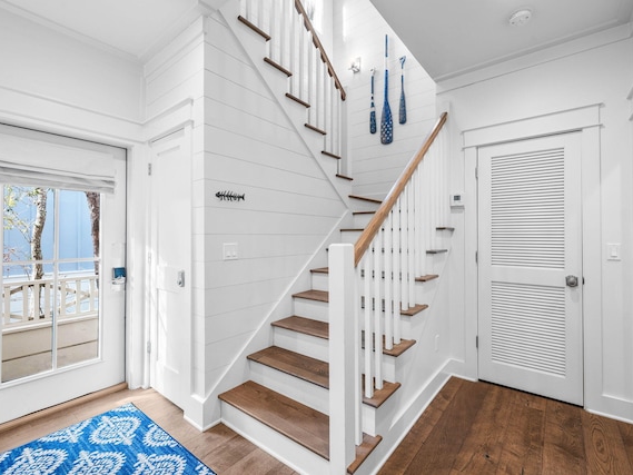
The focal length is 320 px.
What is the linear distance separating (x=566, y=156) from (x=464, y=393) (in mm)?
1973

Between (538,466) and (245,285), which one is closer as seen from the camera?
(538,466)

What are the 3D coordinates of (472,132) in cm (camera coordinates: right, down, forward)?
(135, -90, 271)

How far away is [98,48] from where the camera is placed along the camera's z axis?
2.49 metres

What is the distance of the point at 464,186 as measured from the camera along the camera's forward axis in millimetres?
2773

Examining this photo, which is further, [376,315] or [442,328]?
[442,328]

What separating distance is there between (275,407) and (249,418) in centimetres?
16

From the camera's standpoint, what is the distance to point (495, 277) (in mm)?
2612

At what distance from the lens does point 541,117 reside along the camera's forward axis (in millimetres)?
2376

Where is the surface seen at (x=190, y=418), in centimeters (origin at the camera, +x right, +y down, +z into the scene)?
(-85, 123, 222)

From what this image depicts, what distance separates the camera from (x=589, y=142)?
2192 millimetres

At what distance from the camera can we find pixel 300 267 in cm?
284

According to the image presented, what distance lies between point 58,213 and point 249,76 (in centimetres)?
173

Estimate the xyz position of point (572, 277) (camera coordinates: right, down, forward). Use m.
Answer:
(1.89, 0.30, 2.27)

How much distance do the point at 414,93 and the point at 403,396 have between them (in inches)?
124

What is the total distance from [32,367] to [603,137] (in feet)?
14.1

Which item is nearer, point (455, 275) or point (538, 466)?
point (538, 466)

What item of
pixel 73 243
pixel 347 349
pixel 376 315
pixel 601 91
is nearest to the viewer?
pixel 347 349

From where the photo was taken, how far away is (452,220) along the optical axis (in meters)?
2.83

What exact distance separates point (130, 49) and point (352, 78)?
2513 millimetres

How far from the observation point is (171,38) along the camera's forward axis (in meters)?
2.35

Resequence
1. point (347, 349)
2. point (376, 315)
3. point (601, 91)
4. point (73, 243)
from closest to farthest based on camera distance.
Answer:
1. point (347, 349)
2. point (376, 315)
3. point (601, 91)
4. point (73, 243)

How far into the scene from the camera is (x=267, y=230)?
2519mm
